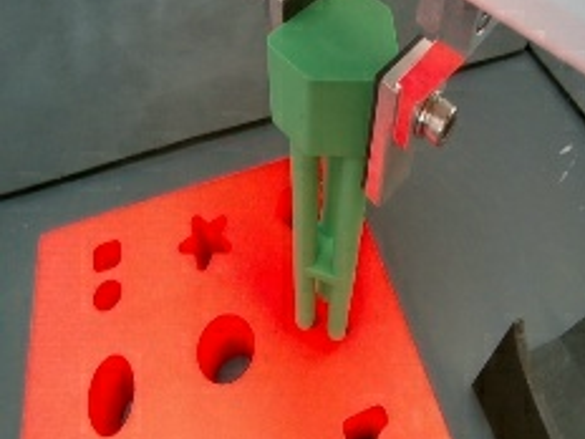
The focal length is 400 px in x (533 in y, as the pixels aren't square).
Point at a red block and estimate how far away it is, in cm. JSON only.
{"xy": [144, 415], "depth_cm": 22.6}
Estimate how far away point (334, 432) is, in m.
0.22
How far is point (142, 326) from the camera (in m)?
0.25
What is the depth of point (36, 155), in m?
0.36
